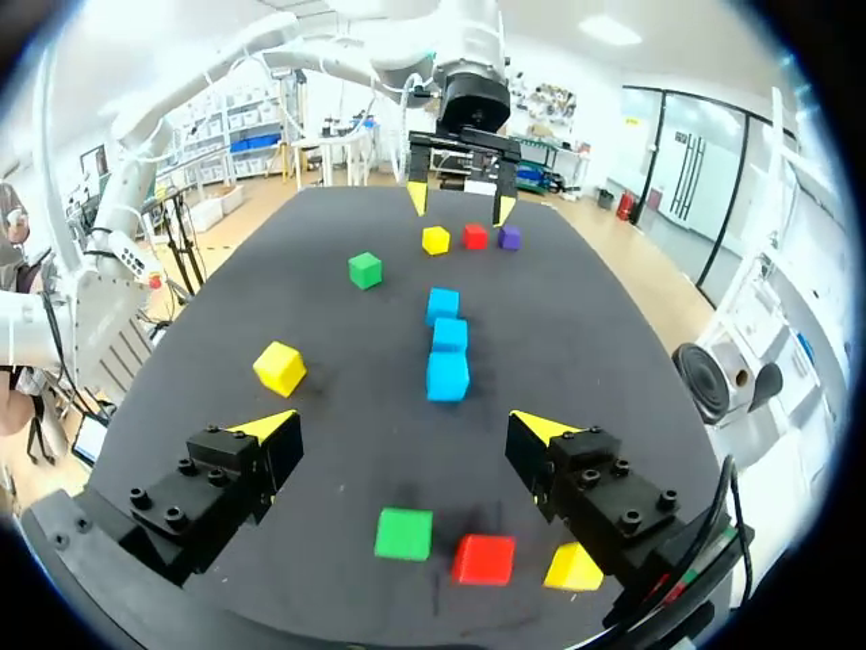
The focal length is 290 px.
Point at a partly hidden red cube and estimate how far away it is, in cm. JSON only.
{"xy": [485, 555], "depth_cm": 11.5}
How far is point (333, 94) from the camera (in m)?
3.143
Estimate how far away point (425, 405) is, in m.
0.232
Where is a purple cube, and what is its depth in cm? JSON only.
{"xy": [509, 233], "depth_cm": 44.1}
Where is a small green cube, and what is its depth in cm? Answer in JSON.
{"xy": [403, 534], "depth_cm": 12.7}
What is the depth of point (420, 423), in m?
0.219
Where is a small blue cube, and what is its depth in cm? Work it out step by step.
Position in the image: (447, 366)
Opposite edges: (447, 352), (447, 401)
Size in pixels = 401 - 352 = 49 px
True size ≈ 4.1 cm
Depth = focal length · true size / size in pixels = 290 · 4.1 / 49 = 24.3 cm
